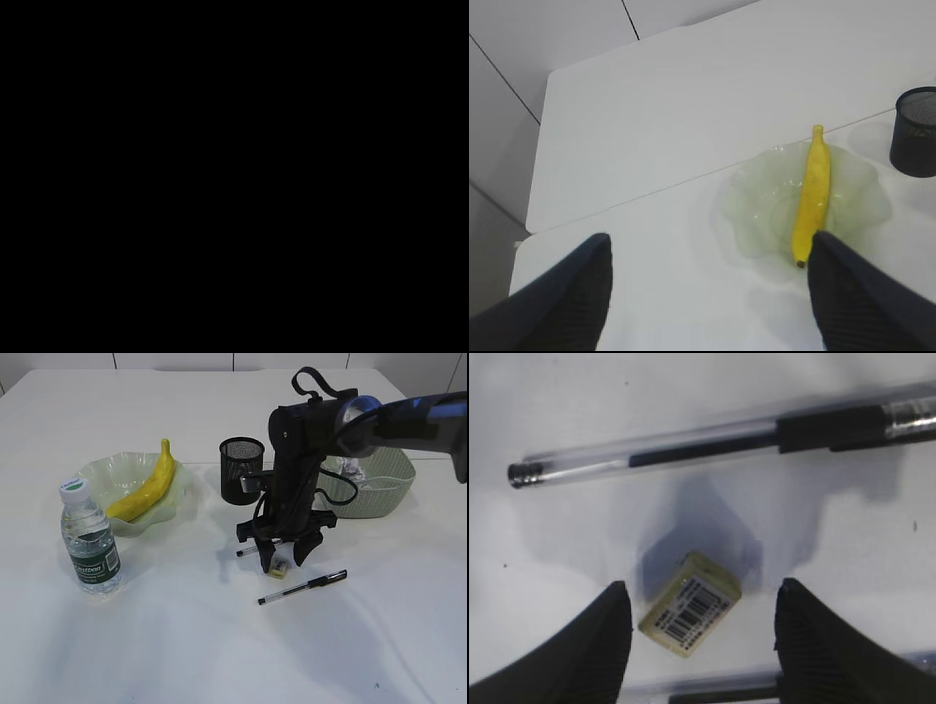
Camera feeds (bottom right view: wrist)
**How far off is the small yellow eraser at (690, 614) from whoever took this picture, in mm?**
121 mm

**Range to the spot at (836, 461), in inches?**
4.5 in

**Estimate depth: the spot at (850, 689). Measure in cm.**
6.4 cm

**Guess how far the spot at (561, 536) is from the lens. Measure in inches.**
4.9 in

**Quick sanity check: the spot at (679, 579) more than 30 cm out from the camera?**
no

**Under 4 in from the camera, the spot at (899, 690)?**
yes

